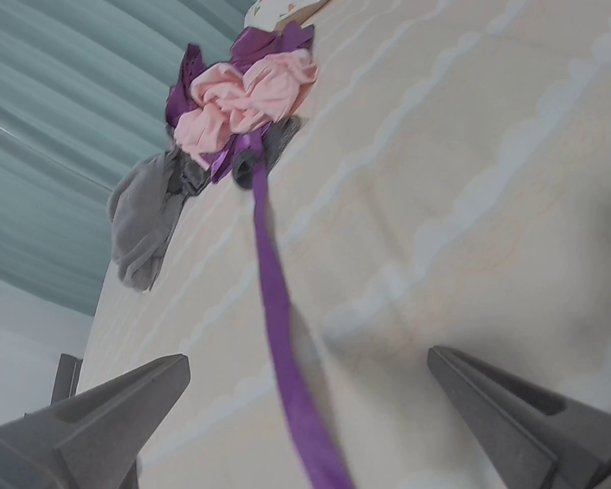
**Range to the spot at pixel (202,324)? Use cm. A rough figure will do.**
~22 cm

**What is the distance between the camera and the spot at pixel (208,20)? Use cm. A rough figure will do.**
~102 cm

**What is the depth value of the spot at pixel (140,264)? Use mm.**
~376 mm

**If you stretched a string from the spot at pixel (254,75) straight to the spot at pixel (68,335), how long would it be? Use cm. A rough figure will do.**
~294 cm

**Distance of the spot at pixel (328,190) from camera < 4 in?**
No

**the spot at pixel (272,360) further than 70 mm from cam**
Yes

